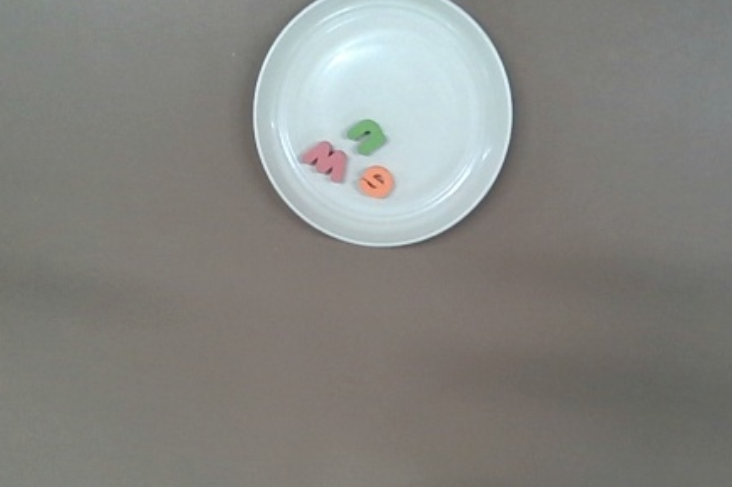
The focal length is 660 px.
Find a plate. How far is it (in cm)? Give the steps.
Pixel: (387, 53)
Edges: (255, 114), (511, 114)
Span in pixels = 511 - 255 = 256 px
Physical span ≈ 19.6 cm
Distance from the camera = focal length · physical span / span in pixels = 660 · 19.6 / 256 = 50.5 cm
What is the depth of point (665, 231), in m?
0.54
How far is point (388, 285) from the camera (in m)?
0.56
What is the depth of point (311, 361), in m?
0.58
